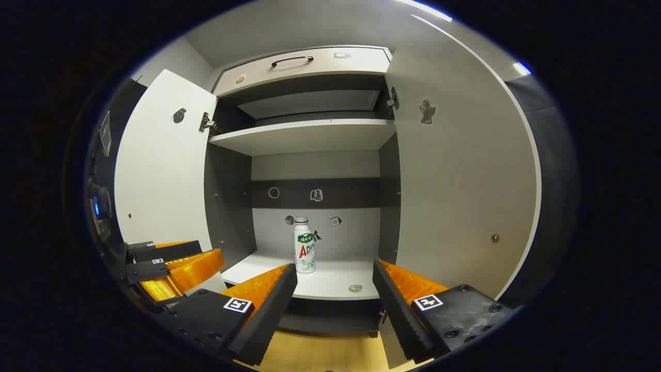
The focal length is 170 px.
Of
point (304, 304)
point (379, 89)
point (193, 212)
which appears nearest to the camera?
point (193, 212)

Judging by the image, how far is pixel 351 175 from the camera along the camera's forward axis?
0.57m

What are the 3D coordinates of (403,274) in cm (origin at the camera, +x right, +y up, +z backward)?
(5.7, -7.6, -10.7)

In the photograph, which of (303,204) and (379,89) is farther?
(303,204)

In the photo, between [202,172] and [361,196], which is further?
[361,196]

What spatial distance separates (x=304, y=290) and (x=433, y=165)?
0.42m

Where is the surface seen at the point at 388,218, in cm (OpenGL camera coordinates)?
(16.9, -9.4, -46.3)

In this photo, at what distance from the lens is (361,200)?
0.57 m

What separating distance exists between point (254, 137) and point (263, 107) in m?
0.22

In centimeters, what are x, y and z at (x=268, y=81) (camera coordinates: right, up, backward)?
(-16.6, 32.5, -31.9)

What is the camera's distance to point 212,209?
368 millimetres

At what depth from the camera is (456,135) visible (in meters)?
0.13

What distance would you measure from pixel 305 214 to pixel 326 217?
0.07 meters

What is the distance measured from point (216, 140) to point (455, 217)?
529 millimetres

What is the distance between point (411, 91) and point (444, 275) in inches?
12.39

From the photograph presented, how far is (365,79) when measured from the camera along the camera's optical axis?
0.33 metres

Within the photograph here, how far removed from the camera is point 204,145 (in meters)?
0.32

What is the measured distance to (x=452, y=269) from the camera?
0.440 ft

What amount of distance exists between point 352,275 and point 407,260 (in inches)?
9.03

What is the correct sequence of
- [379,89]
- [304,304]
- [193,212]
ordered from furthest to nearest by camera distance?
[304,304], [379,89], [193,212]

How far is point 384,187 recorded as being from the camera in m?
0.50

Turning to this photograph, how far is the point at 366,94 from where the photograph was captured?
1.430 ft

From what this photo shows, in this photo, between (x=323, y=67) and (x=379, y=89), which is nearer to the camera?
(x=323, y=67)
